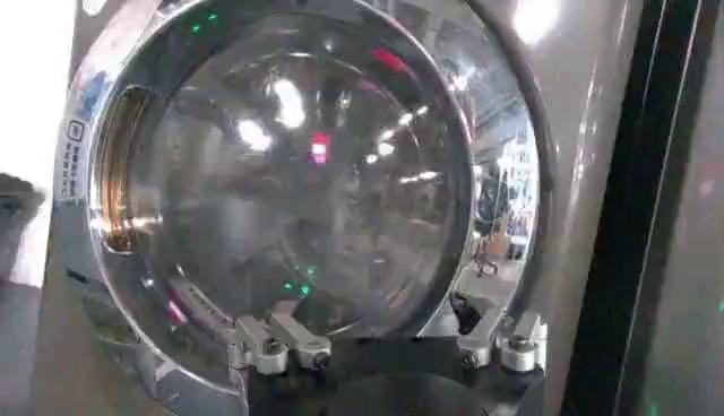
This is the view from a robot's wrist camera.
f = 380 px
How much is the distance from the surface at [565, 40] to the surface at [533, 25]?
Roughly 4.4 cm

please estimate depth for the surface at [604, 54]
Roughly 45.9 cm

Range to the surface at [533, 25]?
Roughly 45.3 cm

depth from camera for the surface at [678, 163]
Roughly 43.2 cm

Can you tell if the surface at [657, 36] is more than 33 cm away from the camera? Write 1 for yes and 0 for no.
1

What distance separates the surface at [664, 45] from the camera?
Roughly 44.1 cm

